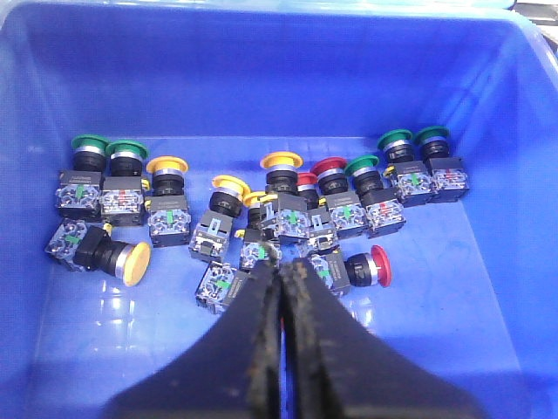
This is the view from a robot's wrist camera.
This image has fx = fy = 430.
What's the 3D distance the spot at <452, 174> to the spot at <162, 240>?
Somewhere around 0.290 m.
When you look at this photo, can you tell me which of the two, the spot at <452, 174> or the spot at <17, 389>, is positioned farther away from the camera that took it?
The spot at <452, 174>.
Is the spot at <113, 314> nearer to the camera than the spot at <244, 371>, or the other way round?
The spot at <244, 371> is the nearer one.
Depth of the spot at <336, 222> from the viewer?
0.400 m from the camera.
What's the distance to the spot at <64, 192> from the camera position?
I'd estimate 0.373 m.
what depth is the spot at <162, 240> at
Depth: 0.378 m.
